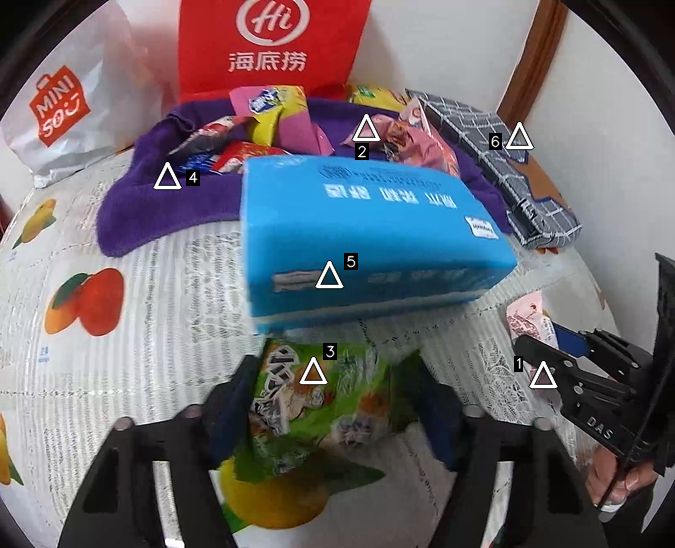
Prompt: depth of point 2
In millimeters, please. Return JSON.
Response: {"value_mm": 235}

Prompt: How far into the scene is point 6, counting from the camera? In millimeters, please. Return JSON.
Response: {"value_mm": 446}

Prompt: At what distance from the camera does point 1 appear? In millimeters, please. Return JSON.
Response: {"value_mm": 135}

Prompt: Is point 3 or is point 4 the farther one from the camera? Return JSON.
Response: {"value": "point 4"}

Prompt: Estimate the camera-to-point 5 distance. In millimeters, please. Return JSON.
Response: {"value_mm": 96}

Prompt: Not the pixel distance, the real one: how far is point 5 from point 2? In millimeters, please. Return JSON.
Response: {"value_mm": 223}

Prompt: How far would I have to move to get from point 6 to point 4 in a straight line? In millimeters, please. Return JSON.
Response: {"value_mm": 743}

